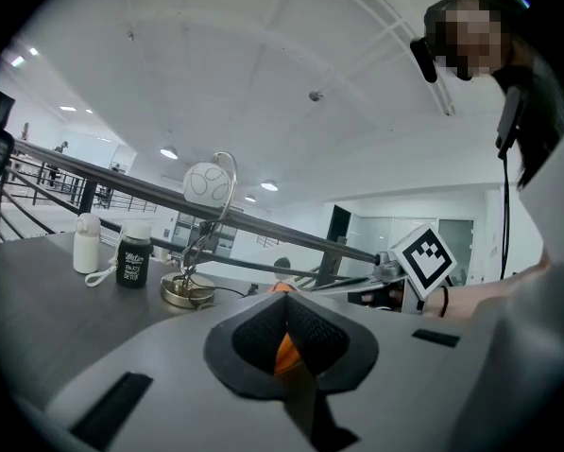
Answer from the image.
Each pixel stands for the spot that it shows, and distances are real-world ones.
Q: how far is it the spot at pixel column 257, row 211 to the spot at pixel column 272, row 120
A: 422 centimetres
Q: how far is it the spot at pixel column 204, row 109 to the spot at pixel column 240, row 132
A: 112 centimetres
Q: how far is it the spot at pixel column 306, row 309 to the spot at pixel column 374, row 117
A: 346 centimetres
Q: is the spot at pixel column 272, row 120 nearer to camera compared to the spot at pixel column 257, row 211
A: Yes
Q: Depth of the spot at pixel column 374, row 117 from the viewer?
A: 208 centimetres
